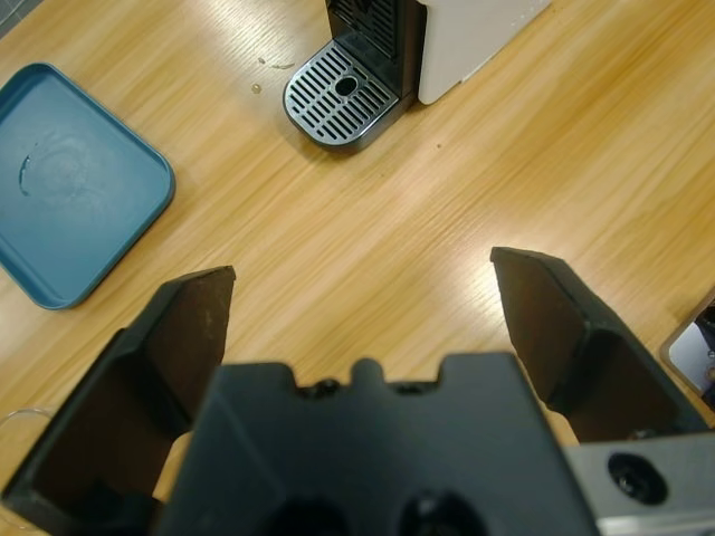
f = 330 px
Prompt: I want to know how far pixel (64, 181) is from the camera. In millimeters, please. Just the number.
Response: 310

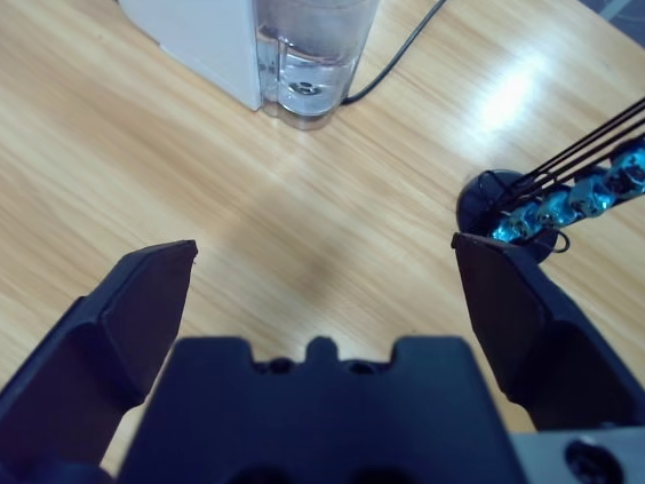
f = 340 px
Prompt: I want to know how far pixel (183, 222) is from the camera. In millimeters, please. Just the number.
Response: 325

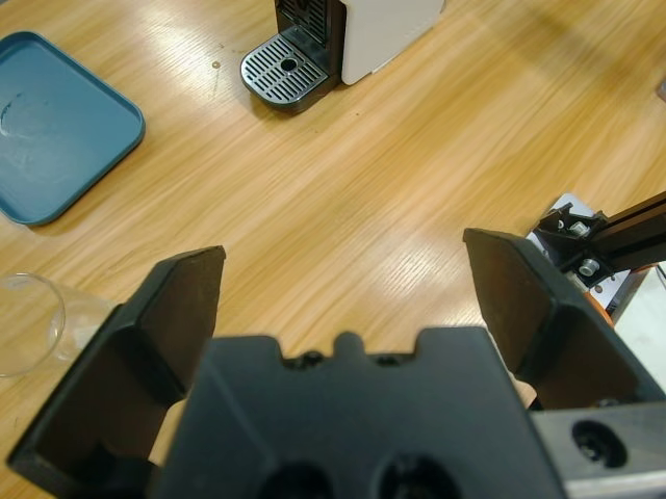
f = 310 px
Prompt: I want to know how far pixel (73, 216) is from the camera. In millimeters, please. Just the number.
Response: 312

